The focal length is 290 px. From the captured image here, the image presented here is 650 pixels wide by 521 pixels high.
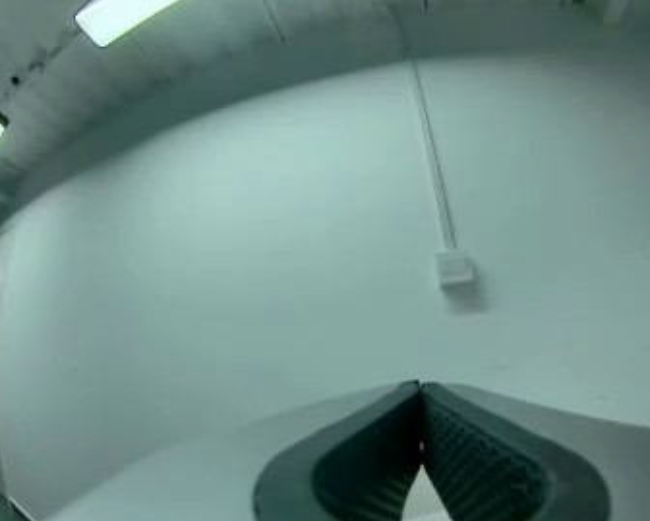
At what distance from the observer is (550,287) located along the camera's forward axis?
60.1 centimetres

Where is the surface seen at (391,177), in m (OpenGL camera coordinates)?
(0.197, 0.256, -0.856)

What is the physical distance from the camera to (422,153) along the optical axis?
0.839m

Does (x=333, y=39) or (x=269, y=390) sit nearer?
(x=269, y=390)

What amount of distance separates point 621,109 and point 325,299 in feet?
4.021

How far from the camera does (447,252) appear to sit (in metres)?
0.689

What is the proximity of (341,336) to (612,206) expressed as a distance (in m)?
0.879

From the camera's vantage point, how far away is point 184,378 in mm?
954

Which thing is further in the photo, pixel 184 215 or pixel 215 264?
pixel 184 215

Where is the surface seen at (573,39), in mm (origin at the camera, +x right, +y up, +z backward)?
(985, 956, -730)

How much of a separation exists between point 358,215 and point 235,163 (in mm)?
571

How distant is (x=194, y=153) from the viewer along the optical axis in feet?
4.067

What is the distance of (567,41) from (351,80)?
3.146 ft

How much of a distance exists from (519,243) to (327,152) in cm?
68.5

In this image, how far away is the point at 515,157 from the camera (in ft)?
2.359

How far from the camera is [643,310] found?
0.474m

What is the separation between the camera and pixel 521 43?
816mm

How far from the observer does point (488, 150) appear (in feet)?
2.491

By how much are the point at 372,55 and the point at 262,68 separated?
1.787 feet

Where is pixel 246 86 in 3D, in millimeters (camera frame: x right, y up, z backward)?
(-401, 788, -1263)
